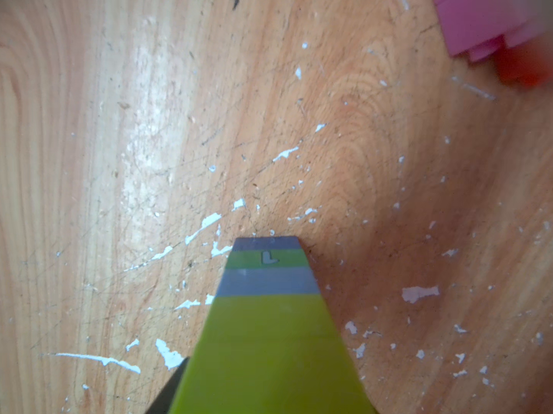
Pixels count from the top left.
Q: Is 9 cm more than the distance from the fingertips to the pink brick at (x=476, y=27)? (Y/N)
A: N
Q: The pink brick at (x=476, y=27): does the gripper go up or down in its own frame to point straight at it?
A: up
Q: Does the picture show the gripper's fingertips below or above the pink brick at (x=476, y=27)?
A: below
